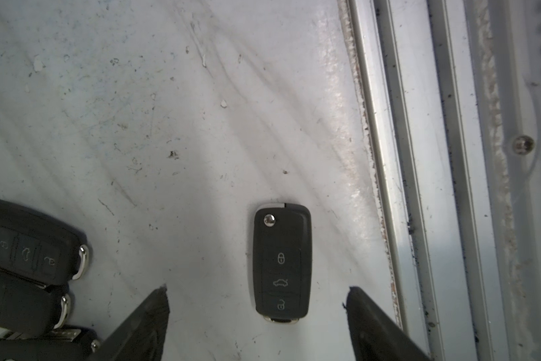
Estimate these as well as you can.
At full length, the black flip car key near column 281, row 221 measures close to 6.7 centimetres.
The real width of the black flip car key near column 281, row 221 is roughly 3.2 centimetres.
The z-distance from the camera to the black flip car key near column 281, row 221 is 12.1 centimetres.
